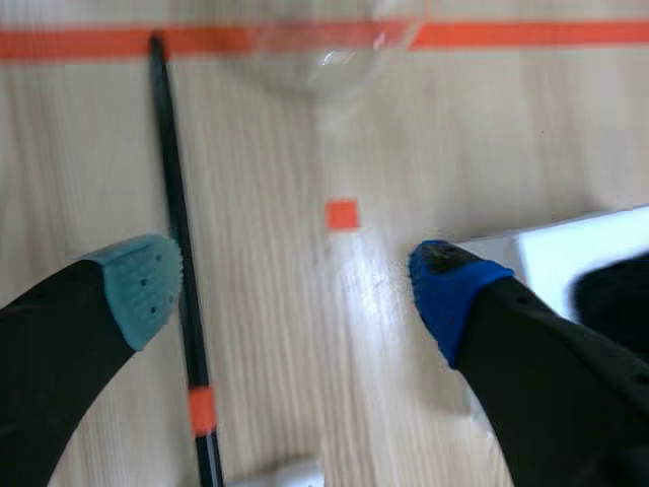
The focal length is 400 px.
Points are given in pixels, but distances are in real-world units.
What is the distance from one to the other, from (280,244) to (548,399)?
0.178 meters

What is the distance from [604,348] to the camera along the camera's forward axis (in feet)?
0.233

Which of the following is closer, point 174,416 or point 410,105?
point 174,416

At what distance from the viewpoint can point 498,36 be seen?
28.0 centimetres

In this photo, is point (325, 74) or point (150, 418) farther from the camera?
point (325, 74)

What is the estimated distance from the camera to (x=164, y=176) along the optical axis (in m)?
0.223

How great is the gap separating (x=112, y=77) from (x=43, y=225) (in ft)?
0.297

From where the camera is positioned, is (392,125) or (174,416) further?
(392,125)

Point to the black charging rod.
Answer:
[183,242]

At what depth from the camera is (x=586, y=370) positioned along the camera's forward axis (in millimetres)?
68

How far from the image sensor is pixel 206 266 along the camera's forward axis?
22.6 cm

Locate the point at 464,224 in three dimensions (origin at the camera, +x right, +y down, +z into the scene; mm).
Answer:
(89, -11, 263)

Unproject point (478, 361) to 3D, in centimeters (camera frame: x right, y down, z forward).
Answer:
(3.6, 3.0, 9.8)

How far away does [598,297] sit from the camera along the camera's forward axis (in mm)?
186

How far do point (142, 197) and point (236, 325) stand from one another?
0.294 feet

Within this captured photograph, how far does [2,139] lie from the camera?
0.684ft

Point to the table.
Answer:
(335,397)

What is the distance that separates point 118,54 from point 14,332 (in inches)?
8.15

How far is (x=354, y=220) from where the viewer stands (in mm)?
247
